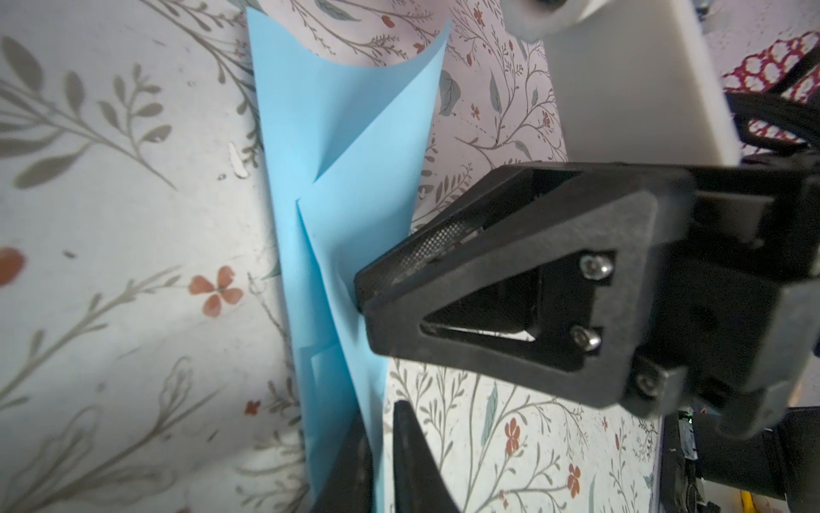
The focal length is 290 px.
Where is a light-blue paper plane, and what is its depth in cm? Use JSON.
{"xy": [346, 118], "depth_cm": 11.4}
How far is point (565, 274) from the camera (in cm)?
8.5
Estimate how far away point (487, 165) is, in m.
0.180
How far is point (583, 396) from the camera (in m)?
0.087
